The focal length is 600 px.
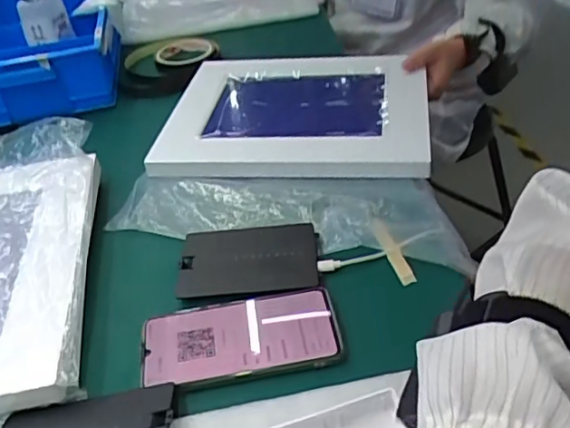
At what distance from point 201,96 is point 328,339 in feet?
1.383

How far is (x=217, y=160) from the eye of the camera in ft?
2.072

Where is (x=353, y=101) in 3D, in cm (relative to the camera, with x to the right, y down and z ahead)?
(7.9, -13.0, 69.1)

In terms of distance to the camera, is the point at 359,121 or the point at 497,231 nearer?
the point at 359,121

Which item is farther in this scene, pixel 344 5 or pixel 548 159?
pixel 548 159

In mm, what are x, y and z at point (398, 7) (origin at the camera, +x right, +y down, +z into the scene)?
(184, -335, 974)

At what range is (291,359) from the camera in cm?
43.5

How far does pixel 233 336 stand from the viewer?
0.453 metres

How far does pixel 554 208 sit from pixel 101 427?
0.305 metres

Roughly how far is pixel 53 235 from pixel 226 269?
6.15 inches

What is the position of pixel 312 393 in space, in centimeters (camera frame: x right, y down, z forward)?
(1.9, 12.3, 41.1)

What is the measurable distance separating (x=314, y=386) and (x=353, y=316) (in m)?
0.070

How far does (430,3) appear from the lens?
3.192 feet

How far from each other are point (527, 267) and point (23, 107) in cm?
64.0

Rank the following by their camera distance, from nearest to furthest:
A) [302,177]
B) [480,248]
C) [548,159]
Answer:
[302,177], [480,248], [548,159]

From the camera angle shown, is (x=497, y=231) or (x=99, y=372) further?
(x=497, y=231)

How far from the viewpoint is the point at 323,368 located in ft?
1.413

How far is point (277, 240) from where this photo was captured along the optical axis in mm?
536

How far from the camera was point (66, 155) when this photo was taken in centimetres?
61.8

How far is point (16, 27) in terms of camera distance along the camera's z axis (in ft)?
2.765

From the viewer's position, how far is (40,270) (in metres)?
0.506

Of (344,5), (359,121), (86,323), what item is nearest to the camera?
(86,323)

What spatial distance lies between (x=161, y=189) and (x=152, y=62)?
12.05 inches
